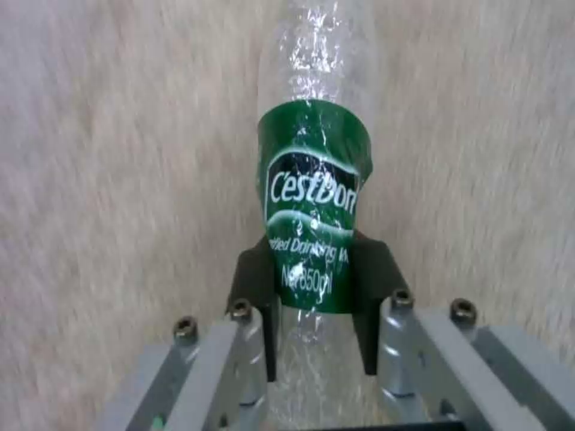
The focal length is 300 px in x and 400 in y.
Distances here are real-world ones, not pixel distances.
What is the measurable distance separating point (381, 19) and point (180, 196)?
15.0 cm

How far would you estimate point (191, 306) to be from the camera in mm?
164

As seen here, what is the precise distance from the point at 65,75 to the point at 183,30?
3.23 inches

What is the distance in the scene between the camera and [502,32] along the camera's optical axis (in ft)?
0.588

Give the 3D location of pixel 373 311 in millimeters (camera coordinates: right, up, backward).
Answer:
(28, -24, -95)

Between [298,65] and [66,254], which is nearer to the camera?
[298,65]

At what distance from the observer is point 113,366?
0.528 feet

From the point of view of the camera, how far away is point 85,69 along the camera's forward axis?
195 millimetres

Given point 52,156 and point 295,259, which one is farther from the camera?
point 52,156

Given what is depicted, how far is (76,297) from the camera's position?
0.169m

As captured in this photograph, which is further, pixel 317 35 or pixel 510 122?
pixel 510 122

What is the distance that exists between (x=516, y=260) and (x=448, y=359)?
0.410 feet

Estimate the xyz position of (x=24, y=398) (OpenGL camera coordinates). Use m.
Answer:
(-0.144, -0.077, -0.161)

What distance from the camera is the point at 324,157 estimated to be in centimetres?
10.7

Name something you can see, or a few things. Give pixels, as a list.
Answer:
- clear green-labelled bottle (314, 203)

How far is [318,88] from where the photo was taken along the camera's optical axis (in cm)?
11.1

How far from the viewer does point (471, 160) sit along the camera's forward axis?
167 millimetres
